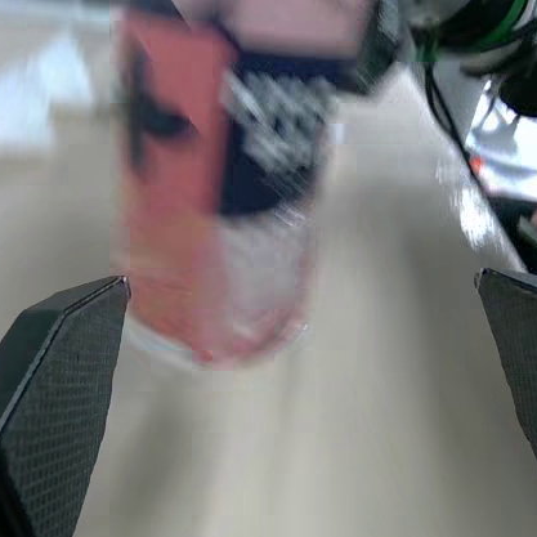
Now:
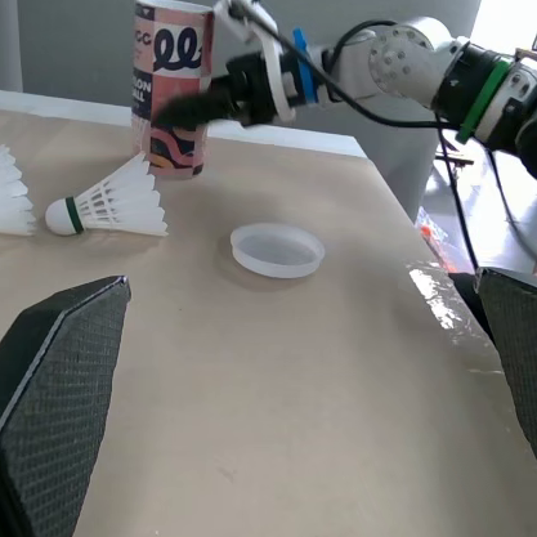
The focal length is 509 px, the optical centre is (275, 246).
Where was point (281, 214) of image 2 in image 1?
hidden
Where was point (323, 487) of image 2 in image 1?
[334, 311]
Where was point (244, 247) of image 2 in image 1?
hidden
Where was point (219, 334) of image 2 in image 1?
hidden
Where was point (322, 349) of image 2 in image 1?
[345, 221]
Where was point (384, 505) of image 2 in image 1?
[384, 326]
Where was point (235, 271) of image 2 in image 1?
hidden
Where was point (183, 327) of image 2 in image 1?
hidden
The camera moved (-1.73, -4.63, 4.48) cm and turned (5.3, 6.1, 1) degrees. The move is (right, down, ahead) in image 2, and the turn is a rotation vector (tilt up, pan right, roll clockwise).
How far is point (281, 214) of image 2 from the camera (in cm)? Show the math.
Same point in image 1: hidden, so can't triangulate
Depth ≈ 45.7 cm
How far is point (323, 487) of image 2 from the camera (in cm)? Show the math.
Same point in image 1: (334, 311)
Lens distortion: small
Corrected for the turn = (334, 311) rotated by (-5.3, -6.1, -1) degrees = (282, 358)
Shift in y = 358 - 487 = -129 px
Pixels from centre = 358 - 246 = 112 px
Depth = (focal length · move down - pixels from centre · move ahead) / shift = (509 · (-4.63) - 112 · 4.48) / (-129) = (-2356.67 - 501.76) / (-129) = -2858.43 / (-129) = 22.2 cm
